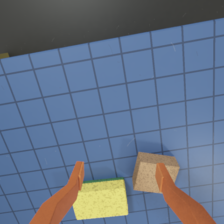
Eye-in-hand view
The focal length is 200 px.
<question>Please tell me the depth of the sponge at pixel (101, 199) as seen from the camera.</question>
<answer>13.4in</answer>
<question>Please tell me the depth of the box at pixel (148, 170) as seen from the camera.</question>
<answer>12.5in</answer>
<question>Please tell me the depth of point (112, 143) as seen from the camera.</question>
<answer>13.2in</answer>
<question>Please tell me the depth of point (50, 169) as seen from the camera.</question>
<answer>14.1in</answer>
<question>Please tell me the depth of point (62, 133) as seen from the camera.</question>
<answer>13.0in</answer>
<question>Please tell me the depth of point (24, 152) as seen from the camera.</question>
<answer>13.6in</answer>
